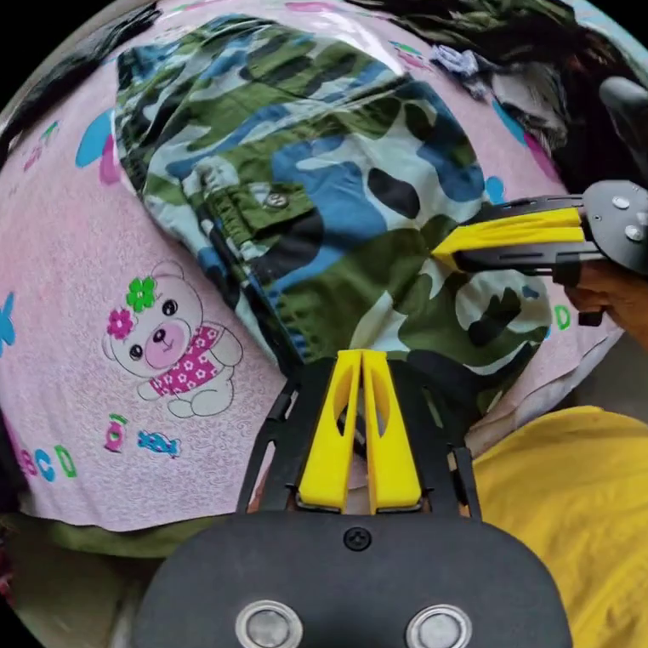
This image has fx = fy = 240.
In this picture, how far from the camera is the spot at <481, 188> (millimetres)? 214mm
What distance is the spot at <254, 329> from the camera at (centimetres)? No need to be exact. 18cm
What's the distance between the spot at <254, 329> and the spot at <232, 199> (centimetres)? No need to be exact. 10cm
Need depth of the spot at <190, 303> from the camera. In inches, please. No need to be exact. 8in
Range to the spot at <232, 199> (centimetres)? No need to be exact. 17cm
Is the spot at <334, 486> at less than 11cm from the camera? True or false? true
